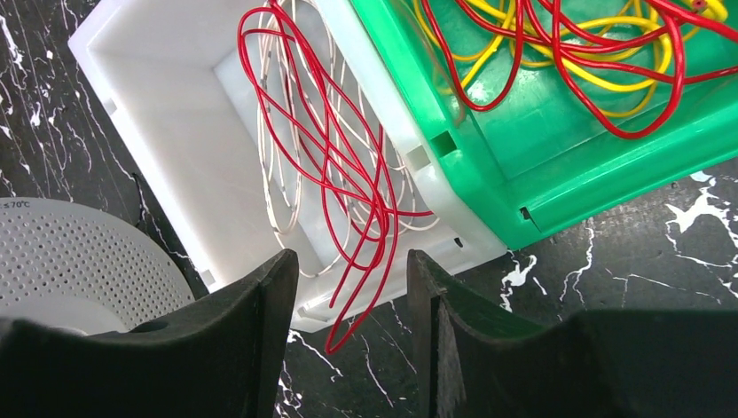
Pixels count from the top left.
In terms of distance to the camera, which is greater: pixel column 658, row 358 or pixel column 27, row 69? pixel column 27, row 69
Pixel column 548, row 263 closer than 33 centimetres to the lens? yes
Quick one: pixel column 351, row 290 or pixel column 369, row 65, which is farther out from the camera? pixel column 351, row 290
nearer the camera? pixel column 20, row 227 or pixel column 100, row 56 pixel column 100, row 56
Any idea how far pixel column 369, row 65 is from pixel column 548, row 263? 13.9 centimetres
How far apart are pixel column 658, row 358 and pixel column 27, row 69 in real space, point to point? 41.1 centimetres
